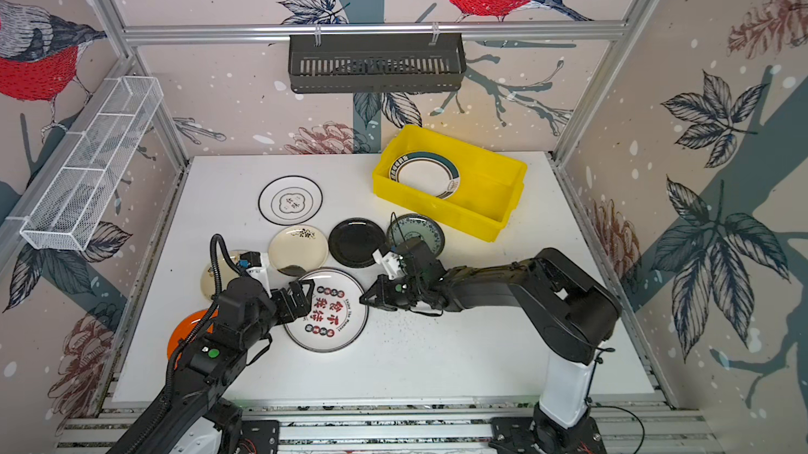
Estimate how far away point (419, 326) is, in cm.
89.4
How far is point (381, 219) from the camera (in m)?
1.092
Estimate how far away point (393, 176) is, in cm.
116.2
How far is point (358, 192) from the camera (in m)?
1.148
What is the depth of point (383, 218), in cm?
110.5
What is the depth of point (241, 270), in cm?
71.7
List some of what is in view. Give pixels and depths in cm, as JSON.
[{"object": "white plate green red rim", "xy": [434, 173], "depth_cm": 118.1}, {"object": "white plate thin green rim", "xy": [285, 200], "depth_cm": 113.9}]
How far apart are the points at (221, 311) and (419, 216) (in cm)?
62.2
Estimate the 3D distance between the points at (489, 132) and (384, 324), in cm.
69.6
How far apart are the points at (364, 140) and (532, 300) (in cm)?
83.0
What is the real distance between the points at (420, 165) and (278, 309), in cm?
64.7
